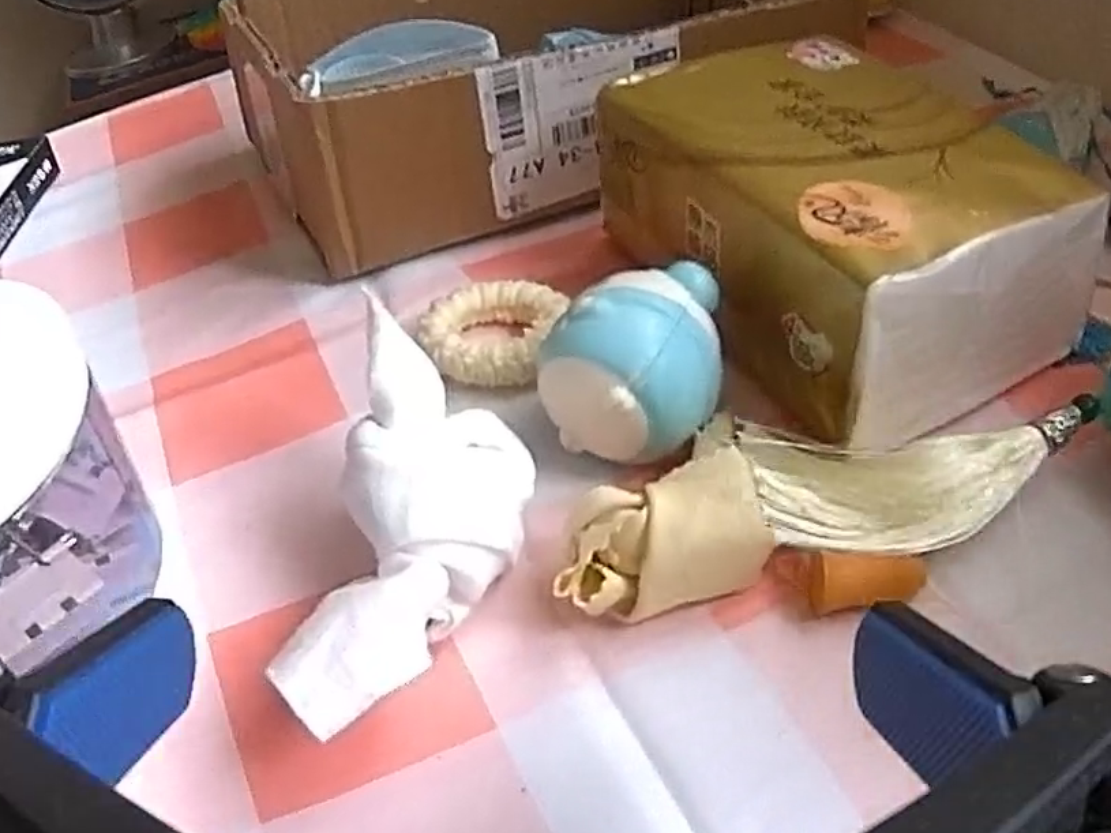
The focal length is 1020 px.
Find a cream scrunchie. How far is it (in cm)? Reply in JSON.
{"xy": [490, 331], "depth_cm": 31.2}
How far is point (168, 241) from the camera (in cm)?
38.4
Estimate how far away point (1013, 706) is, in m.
0.091
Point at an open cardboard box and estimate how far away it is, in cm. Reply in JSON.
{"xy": [400, 135], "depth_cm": 31.5}
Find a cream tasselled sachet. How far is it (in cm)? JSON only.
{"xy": [671, 529], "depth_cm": 21.1}
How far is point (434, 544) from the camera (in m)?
0.217
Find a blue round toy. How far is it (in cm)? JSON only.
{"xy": [631, 382], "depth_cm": 24.0}
